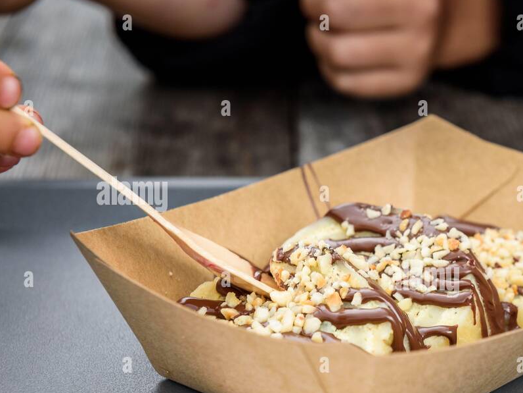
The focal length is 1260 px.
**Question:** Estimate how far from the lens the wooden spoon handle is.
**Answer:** 32.6 centimeters

